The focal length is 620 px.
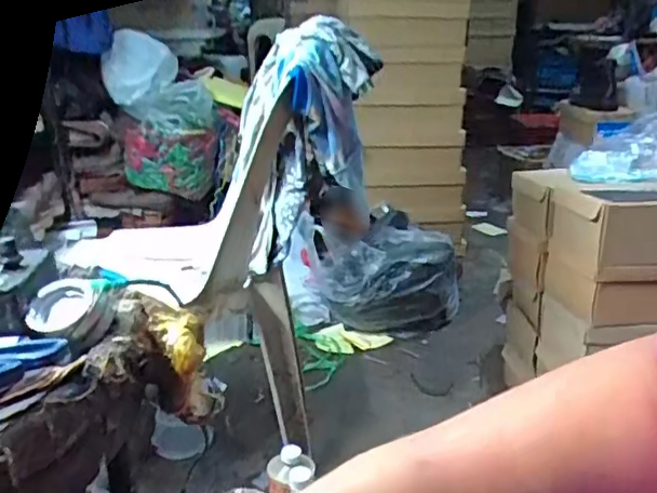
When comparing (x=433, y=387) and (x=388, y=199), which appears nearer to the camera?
(x=433, y=387)

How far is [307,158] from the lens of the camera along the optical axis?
37.05 inches

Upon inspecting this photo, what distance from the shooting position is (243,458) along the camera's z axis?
117.2cm

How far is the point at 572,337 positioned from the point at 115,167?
4.157 feet

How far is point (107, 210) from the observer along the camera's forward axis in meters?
1.76

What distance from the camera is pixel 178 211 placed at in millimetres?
1790

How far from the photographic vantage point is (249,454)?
119.8 cm

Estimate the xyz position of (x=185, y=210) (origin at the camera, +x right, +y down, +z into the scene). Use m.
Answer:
(-0.413, -0.104, 1.791)

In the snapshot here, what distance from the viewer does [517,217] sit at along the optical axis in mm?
1247

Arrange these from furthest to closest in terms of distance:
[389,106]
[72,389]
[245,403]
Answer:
[389,106] → [245,403] → [72,389]

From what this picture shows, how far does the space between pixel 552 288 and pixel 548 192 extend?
0.17 meters

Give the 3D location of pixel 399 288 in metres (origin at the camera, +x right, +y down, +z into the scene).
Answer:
(0.182, 0.107, 1.593)

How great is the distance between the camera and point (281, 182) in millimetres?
985

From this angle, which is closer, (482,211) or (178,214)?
(178,214)

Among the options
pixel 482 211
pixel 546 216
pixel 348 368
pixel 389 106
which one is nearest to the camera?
pixel 546 216

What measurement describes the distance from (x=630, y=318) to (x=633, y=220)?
0.17 m

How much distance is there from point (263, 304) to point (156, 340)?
0.52 meters

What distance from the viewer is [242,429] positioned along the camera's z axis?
4.132 ft

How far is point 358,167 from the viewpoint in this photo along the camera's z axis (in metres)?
0.93

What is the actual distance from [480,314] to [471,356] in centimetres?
26.8

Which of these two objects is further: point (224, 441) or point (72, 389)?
point (224, 441)

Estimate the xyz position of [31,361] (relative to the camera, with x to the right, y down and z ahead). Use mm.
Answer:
(-181, 70, 379)

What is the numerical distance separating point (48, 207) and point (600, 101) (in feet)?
6.22
